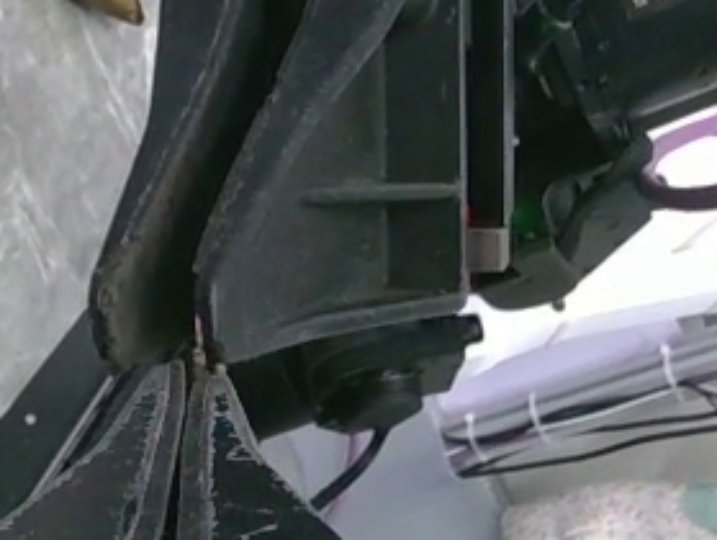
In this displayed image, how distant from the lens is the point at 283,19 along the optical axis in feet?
0.685

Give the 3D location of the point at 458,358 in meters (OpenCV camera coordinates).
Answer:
(0.043, 0.039, 0.457)

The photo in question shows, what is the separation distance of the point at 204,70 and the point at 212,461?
0.312ft

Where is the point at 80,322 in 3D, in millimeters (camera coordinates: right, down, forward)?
(-134, 25, 473)

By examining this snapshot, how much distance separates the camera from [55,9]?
1.831ft

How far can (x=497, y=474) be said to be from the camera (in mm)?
894

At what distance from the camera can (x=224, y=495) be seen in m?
0.095

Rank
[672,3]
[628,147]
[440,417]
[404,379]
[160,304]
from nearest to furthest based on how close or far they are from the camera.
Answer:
[160,304] < [672,3] < [628,147] < [404,379] < [440,417]

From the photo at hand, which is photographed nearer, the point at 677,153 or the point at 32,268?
the point at 677,153

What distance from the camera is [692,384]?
0.780 meters

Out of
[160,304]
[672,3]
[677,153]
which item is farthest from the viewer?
[677,153]

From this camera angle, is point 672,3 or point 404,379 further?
point 404,379

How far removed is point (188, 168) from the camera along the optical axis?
0.169m

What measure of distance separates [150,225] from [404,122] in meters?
0.067

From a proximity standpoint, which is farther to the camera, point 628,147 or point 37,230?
point 37,230

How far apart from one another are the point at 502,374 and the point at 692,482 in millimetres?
167

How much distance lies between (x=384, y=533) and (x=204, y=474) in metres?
0.600

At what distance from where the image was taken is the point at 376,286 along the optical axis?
7.83 inches

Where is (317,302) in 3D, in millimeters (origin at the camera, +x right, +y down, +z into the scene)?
(-8, 6, 177)

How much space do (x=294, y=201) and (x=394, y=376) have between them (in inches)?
11.59

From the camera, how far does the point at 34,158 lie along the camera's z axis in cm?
48.8

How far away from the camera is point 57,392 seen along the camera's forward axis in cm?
44.1
